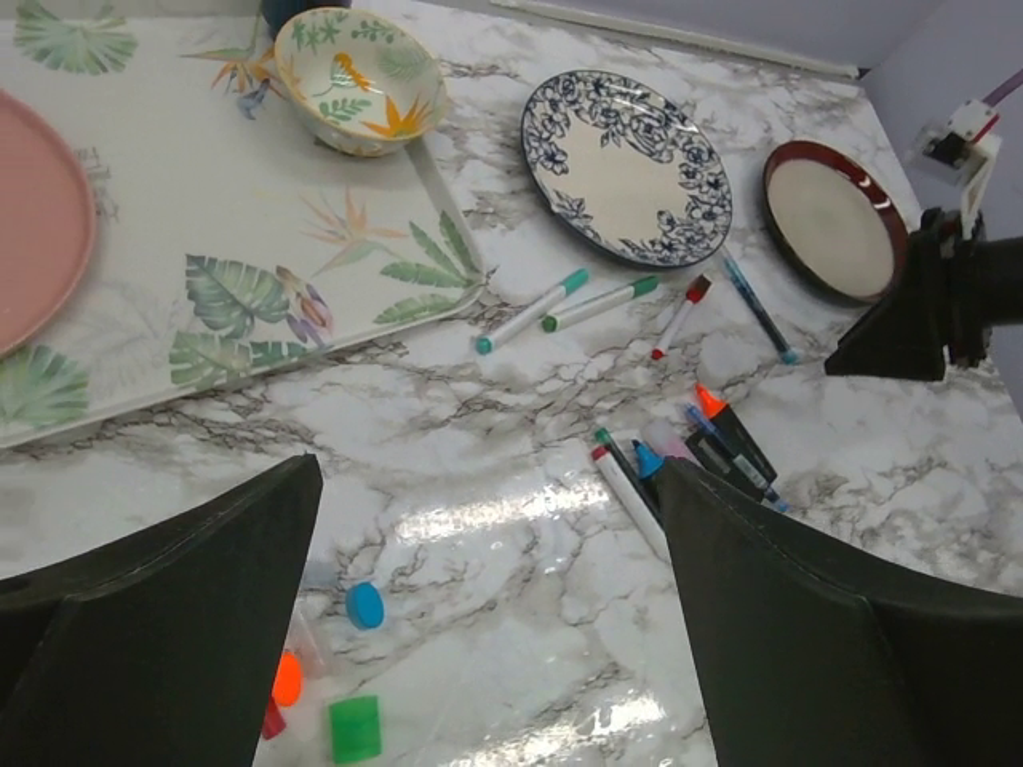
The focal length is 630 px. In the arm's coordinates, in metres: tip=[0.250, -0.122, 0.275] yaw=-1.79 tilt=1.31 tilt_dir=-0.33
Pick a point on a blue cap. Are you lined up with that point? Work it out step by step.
Blue cap: at (363, 603)
Spot straight below the gripper: (350, 585)
Gap right in the picture ≈ 0.007 m
Gap up in the picture ≈ -0.010 m
Picture right, in the arm's axes = (cos(yaw), sin(yaw)) = (cos(-1.79), sin(-1.79)) = (-0.217, -0.976)
Picture up, in the arm's axes = (-sin(yaw), cos(yaw)) = (0.976, -0.217)
Move = gap right × picture right + gap up × picture up = 0.007 × (-0.217, -0.976) + (-0.010) × (0.976, -0.217) = (-0.011, -0.005) m
Target = tip + move = (0.250, -0.122) + (-0.011, -0.005) = (0.239, -0.127) m
Length of the move = √((-0.011)² + (-0.005)²) = 0.012 m
Lined up (within 0.02 m)? 0.012 < 0.02, so yes
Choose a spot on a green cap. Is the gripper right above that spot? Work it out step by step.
Green cap: at (357, 715)
Spot straight below the gripper: (350, 585)
Gap right in the picture ≈ 0.012 m
Gap up in the picture ≈ -0.067 m
Picture right, in the arm's axes = (cos(yaw), sin(yaw)) = (cos(-1.79), sin(-1.79)) = (-0.217, -0.976)
Picture up, in the arm's axes = (-sin(yaw), cos(yaw)) = (0.976, -0.217)
Move = gap right × picture right + gap up × picture up = 0.012 × (-0.217, -0.976) + (-0.067) × (0.976, -0.217) = (-0.068, 0.003) m
Target = tip + move = (0.250, -0.122) + (-0.068, 0.003) = (0.182, -0.119) m
Length of the move = √((-0.068)² + 0.003²) = 0.068 m
Lined up (within 0.02 m)? 0.068 ≥ 0.02, so no
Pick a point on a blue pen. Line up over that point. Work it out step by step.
Blue pen: at (740, 462)
Spot straight below the gripper: (350, 585)
Gap right in the picture ≈ 0.294 m
Gap up in the picture ≈ 0.105 m
Picture right, in the arm's axes = (cos(yaw), sin(yaw)) = (cos(-1.79), sin(-1.79)) = (-0.217, -0.976)
Picture up, in the arm's axes = (-sin(yaw), cos(yaw)) = (0.976, -0.217)
Move = gap right × picture right + gap up × picture up = 0.294 × (-0.217, -0.976) + 0.105 × (0.976, -0.217) = (0.039, -0.310) m
Target = tip + move = (0.250, -0.122) + (0.039, -0.310) = (0.289, -0.432) m
Length of the move = √(0.039² + (-0.310)²) = 0.312 m
Lined up already (within 0.02 m)? 0.312 ≥ 0.02, so no
